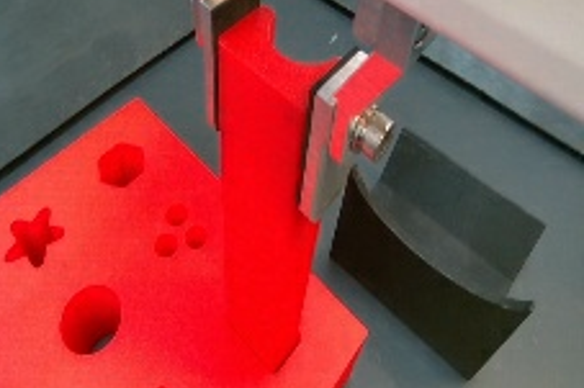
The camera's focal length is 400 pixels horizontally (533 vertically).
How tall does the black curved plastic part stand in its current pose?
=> It stands 64 mm high.
